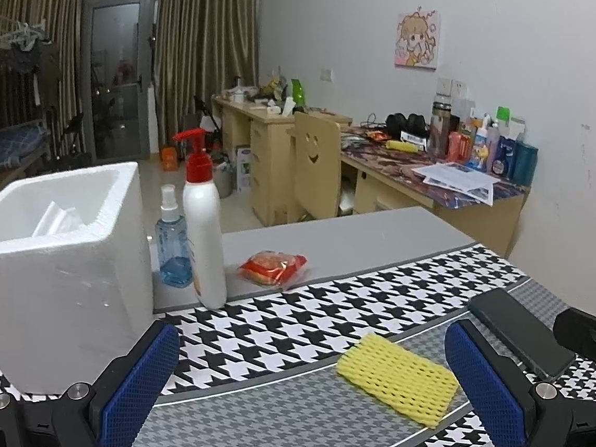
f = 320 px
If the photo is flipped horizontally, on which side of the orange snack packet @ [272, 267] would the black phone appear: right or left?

left

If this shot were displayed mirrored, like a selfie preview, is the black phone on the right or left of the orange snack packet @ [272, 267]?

left

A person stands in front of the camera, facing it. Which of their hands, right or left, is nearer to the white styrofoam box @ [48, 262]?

right

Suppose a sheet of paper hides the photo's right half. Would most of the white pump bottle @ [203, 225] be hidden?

no

